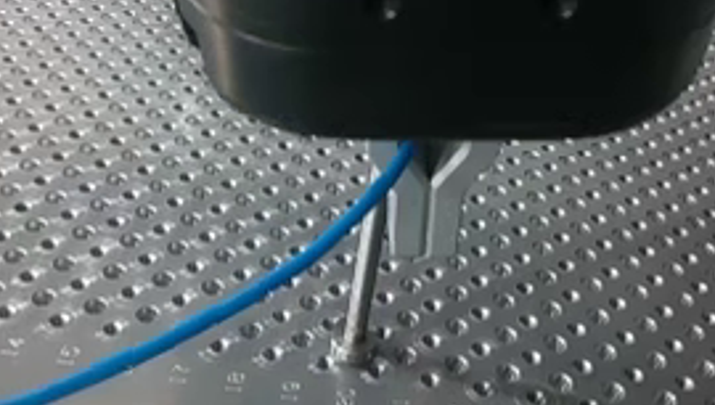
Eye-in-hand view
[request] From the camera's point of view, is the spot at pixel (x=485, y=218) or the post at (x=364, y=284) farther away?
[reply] spot at pixel (x=485, y=218)
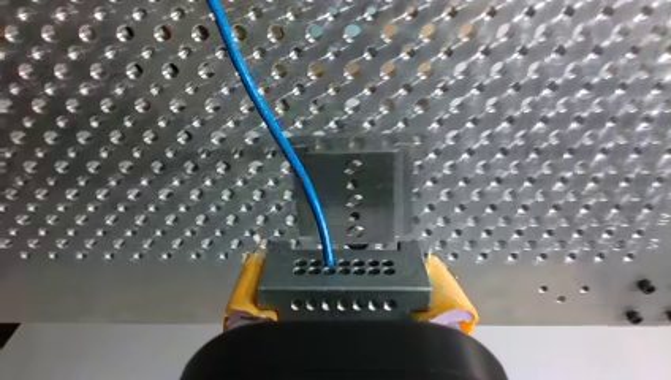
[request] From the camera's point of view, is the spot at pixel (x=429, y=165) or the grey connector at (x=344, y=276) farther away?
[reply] spot at pixel (x=429, y=165)
